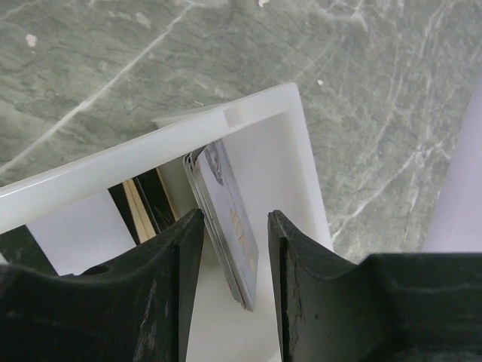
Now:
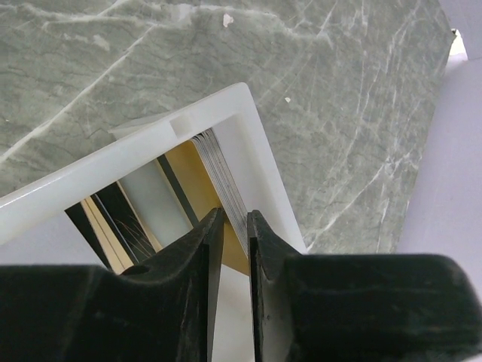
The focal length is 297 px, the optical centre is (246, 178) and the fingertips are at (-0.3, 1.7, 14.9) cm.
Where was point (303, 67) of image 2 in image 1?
[336, 49]
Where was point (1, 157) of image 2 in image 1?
[51, 130]
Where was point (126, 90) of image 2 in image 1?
[165, 67]
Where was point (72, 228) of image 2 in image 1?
[112, 205]
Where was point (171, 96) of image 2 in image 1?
[207, 75]
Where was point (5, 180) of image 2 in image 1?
[54, 151]
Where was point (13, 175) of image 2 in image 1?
[62, 147]
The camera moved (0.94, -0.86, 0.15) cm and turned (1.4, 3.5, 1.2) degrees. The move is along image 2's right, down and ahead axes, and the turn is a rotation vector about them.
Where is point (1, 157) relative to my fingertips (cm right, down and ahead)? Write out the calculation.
In image 1: (51, 130)
Lens distortion: small
Corrected for the turn = (51, 130) rotated by (-1.4, -3.5, -1.2) degrees = (24, 140)
Parallax in x = 24 - 1 = 23 px
Pixels from centre = 24 - 246 = -222 px
Depth = (focal length × move right - pixels from centre × move ahead) / parallax = (297 × 0.94 - (-222) × 0.15) / 23 = (279.18 - (-33.3)) / 23 = 312.48 / 23 = 13.6 cm
Right of the camera ≈ -11.4 cm
Down from the camera ≈ -1.0 cm
Offset = (right, down, depth) - fingertips = (-11.4, -1.0, 13.6) - (-0.3, 1.7, 14.9) = (-11.1, -2.7, -1.3) cm
Is that point where the fingertips would close? no
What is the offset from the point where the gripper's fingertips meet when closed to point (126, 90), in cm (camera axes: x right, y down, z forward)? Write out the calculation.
In image 1: (165, 67)
Lens distortion: small
Corrected for the turn = (165, 67) rotated by (-1.4, -3.5, -1.2) degrees = (144, 75)
Parallax in x = 144 - 126 = 18 px
Pixels from centre = 144 - 246 = -102 px
Depth = (focal length × move right - pixels from centre × move ahead) / parallax = (297 × 0.94 - (-102) × 0.15) / 18 = (279.18 - (-15.3)) / 18 = 294.48 / 18 = 16.4 cm
Right of the camera = (x - centre x) × depth / focal length = (126 - 246) × 16.4 / 297 = -6.6 cm
Down from the camera = (y - centre y) × depth / focal length = (90 - 178) × 16.4 / 297 = -4.9 cm
Offset = (right, down, depth) - fingertips = (-6.6, -4.9, 16.4) - (-0.3, 1.7, 14.9) = (-6.3, -6.6, 1.5) cm
Is that point where the fingertips would close? no
